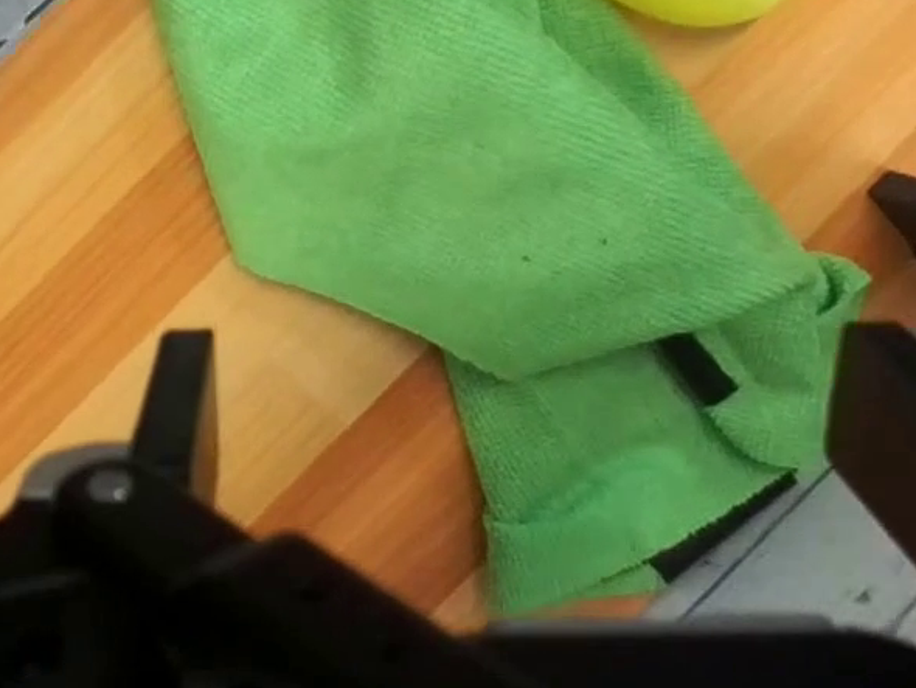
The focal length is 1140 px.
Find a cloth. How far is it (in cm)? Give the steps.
Pixel: (430, 84)
Endpoints: (275, 282), (629, 27)
Apparent size = √((629 − 275)² + (282 − 27)²) = 436 px
Physical size ≈ 11.6 cm
Depth = focal length × physical size / apparent size = 1140 × 11.6 / 436 = 30.3 cm
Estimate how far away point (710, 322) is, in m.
0.300
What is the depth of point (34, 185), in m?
0.294
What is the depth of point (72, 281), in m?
0.300
